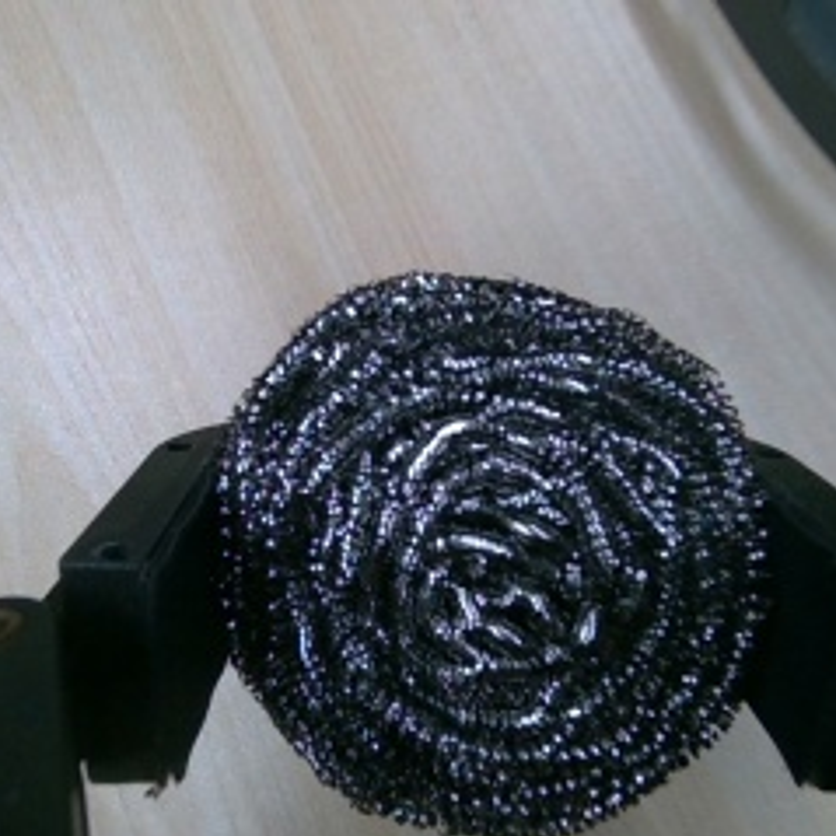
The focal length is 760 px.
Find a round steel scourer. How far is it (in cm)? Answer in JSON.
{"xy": [494, 557], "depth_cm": 6.1}
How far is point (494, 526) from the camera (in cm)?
6.1
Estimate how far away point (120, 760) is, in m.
0.067
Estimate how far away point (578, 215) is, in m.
0.151
